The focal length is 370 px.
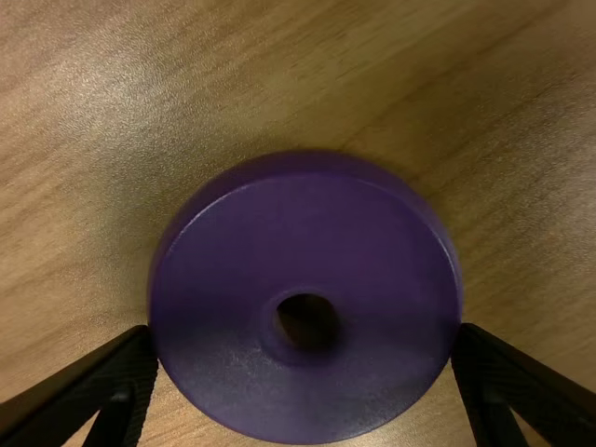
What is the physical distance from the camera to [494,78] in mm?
85

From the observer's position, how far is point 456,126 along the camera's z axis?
0.289 feet

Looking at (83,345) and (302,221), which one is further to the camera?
(83,345)

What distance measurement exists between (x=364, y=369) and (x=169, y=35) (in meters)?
0.088

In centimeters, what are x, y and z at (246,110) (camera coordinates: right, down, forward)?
(-1.3, -2.6, 8.5)

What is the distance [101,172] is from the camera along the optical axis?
88 mm

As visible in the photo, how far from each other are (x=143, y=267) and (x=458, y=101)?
0.294 feet

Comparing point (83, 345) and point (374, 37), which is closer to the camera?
point (374, 37)

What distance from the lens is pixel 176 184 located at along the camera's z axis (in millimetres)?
90

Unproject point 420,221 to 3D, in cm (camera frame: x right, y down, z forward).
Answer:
(2.5, 0.0, 7.8)

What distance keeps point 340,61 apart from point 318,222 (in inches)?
1.47

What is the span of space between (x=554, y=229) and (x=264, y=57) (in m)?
0.088

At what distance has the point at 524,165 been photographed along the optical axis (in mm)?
92

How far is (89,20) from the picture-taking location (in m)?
0.078

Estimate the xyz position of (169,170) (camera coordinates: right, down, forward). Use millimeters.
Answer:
(-32, -12, 88)

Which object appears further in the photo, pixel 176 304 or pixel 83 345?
pixel 83 345

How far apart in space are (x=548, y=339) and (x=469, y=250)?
41mm

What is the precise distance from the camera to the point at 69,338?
10.2 centimetres

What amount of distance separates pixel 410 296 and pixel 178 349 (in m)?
0.055

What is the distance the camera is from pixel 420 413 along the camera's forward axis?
0.379 ft

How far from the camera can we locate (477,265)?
0.328 ft
